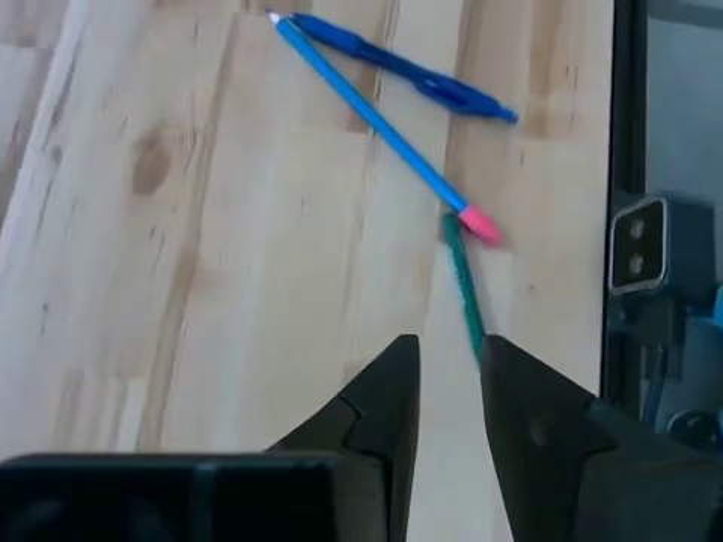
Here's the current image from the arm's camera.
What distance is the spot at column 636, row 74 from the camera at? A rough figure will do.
0.28 metres or so.

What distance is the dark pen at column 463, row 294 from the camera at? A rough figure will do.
0.25 metres or so.

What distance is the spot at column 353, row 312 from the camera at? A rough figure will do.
0.25 metres or so.

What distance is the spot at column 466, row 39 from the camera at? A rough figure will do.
0.28 metres or so.

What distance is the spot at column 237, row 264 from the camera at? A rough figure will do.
0.26 metres or so.

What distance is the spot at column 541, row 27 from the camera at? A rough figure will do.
0.28 metres or so.

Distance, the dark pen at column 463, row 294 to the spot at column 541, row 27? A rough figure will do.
It comes to 0.17 metres.

